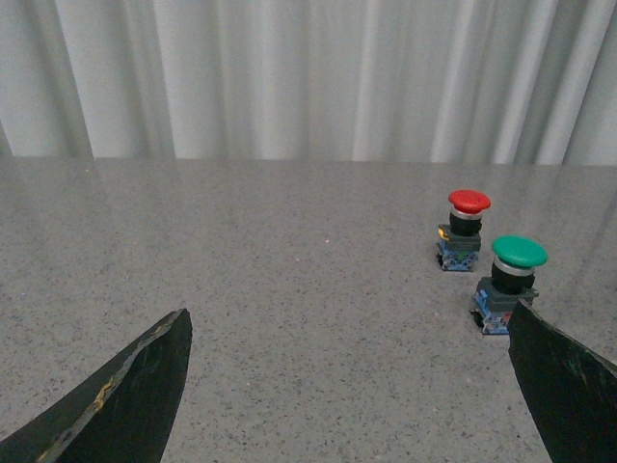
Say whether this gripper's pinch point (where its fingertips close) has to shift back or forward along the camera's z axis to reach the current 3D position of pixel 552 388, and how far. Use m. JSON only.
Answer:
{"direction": "back", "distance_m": 0.019}

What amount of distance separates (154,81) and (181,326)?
663mm

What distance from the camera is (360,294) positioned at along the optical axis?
1.159 ft

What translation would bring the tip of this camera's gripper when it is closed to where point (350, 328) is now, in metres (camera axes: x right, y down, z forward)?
(0.026, 0.053, 0.213)

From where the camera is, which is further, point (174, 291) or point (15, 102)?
point (15, 102)

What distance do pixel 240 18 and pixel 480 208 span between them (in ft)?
1.571

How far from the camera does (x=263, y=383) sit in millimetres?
265

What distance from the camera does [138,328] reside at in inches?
12.24

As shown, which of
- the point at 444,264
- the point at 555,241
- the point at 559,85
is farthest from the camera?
the point at 559,85

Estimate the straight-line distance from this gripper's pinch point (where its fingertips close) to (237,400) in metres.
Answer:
0.183

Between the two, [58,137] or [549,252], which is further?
[58,137]

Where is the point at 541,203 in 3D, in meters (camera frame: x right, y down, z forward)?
(0.328, -0.048, 0.538)

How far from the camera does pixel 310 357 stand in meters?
0.286

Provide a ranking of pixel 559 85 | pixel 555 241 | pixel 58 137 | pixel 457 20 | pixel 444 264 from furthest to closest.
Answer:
pixel 58 137 > pixel 559 85 > pixel 457 20 > pixel 555 241 > pixel 444 264

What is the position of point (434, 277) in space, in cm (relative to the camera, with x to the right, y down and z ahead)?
(12.4, 3.9, 37.8)

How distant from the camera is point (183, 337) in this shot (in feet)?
0.305

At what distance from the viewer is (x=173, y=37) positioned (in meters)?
0.587

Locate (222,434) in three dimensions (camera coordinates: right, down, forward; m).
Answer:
(-0.052, 0.120, 0.232)

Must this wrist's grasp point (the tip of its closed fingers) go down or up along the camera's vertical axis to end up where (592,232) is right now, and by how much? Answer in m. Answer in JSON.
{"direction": "up", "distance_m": 0.026}

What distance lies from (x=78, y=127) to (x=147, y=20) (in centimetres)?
23.4

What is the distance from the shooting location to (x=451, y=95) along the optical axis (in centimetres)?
63.2

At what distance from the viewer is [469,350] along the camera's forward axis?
0.964 ft

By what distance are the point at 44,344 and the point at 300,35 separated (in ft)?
1.780

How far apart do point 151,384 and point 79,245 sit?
1.349ft

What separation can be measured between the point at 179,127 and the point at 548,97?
24.82 inches

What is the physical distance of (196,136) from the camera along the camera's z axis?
0.671 meters

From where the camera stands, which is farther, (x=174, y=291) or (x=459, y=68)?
(x=459, y=68)
